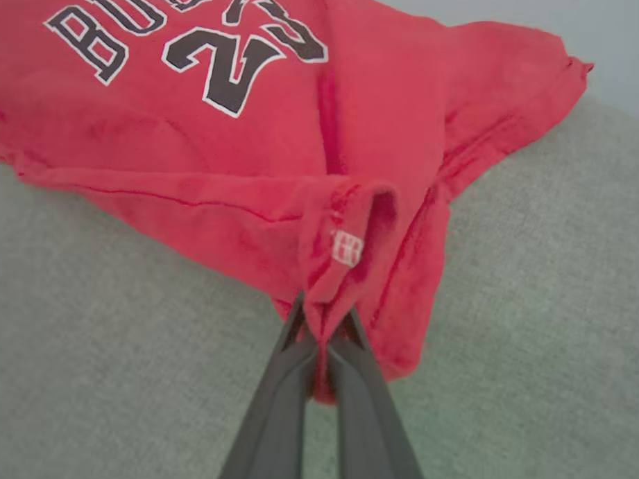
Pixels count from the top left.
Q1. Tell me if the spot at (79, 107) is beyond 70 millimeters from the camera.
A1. yes

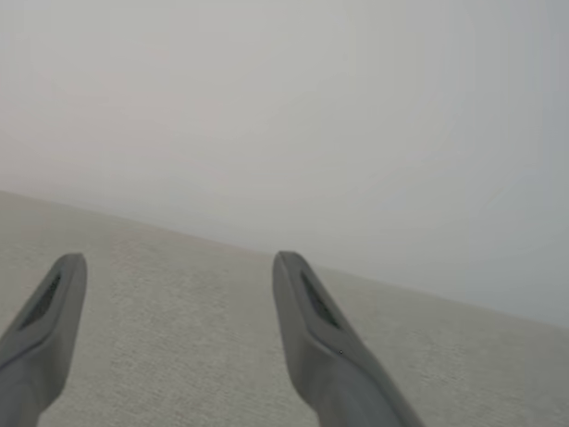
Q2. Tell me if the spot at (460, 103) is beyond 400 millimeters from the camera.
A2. yes

